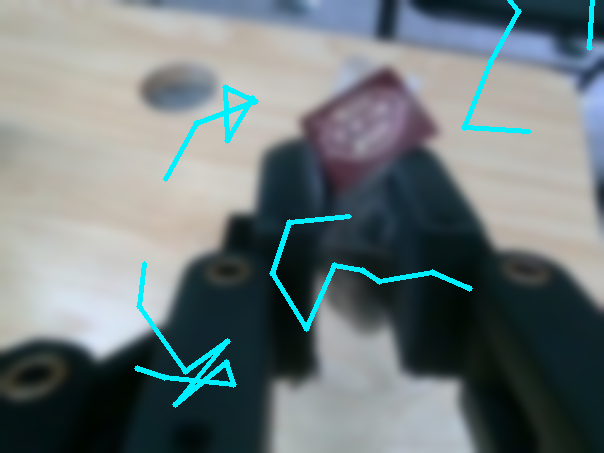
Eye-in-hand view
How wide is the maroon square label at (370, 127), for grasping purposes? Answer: 20 millimetres.
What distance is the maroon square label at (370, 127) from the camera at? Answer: 97 millimetres.
